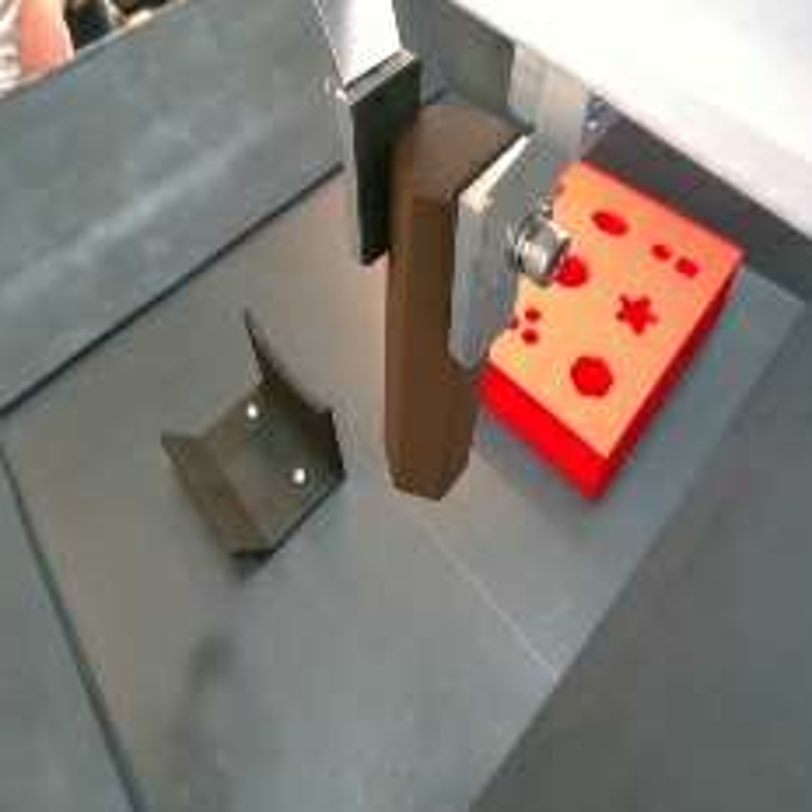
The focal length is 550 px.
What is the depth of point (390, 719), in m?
0.373
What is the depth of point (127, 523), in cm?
46.9
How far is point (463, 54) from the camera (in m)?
0.726
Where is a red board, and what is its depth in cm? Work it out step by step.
Pixel: (582, 365)
Edges: (533, 444), (660, 207)
Size in pixels = √((660 - 533)² + (444 - 207)²) = 269 px
True size ≈ 23.3 cm
Distance = focal length · true size / size in pixels = 550 · 23.3 / 269 = 47.6 cm
